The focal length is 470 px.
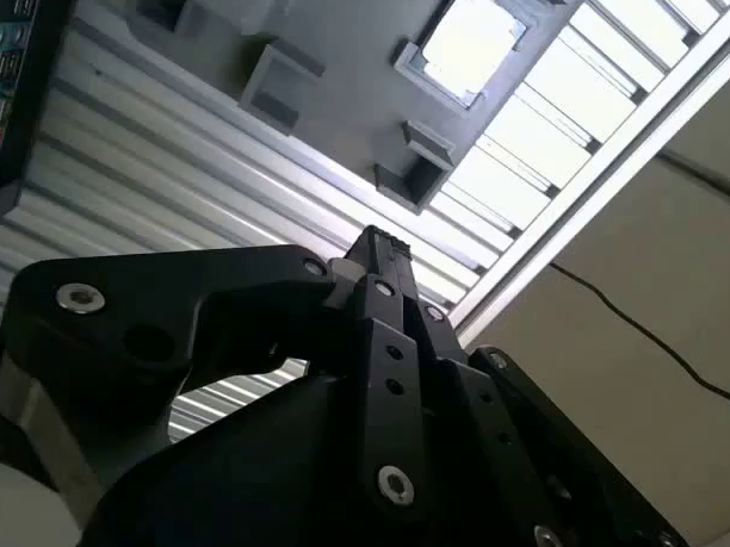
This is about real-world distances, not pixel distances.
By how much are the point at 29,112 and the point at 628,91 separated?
0.378 m

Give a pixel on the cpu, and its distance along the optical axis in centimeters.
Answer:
(472, 41), 26.7 centimeters

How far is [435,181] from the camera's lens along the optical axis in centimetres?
28.8

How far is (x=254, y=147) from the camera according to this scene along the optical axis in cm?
31.9

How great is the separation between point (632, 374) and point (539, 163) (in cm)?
154.1

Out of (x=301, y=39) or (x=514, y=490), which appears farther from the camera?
(x=301, y=39)

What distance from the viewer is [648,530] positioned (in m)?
0.080

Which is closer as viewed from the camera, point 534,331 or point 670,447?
point 534,331

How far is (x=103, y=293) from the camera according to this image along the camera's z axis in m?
0.072

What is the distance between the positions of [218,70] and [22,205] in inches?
7.15

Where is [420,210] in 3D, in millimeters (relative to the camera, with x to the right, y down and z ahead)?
(35, -40, 296)

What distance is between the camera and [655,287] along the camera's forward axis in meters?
1.309

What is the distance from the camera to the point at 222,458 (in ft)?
0.206

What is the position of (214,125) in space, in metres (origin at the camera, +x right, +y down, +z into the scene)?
(-0.100, -0.098, 0.310)

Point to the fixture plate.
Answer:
(342,48)

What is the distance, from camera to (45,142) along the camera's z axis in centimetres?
31.3

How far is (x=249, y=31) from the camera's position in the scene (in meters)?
0.155

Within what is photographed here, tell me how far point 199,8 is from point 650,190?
1167 mm

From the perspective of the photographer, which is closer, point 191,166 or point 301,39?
point 301,39
